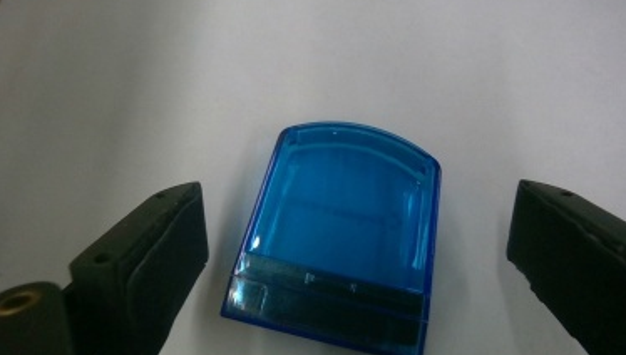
* **blue box position in the image:** (x=340, y=240)
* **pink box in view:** No
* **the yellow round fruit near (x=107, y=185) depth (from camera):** Can't see any yellow round fruit
